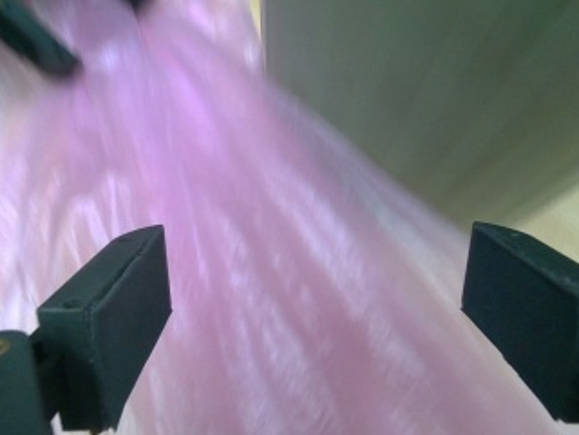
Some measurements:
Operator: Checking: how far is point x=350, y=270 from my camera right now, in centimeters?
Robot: Approx. 16.5 cm
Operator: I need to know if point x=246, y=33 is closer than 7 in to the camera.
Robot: No
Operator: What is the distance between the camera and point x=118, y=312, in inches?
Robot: Approx. 2.7 in
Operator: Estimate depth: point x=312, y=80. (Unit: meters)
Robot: Approx. 0.182 m
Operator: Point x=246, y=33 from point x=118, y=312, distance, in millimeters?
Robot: Approx. 204 mm
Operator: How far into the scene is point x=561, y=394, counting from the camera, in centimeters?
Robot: Approx. 6.7 cm
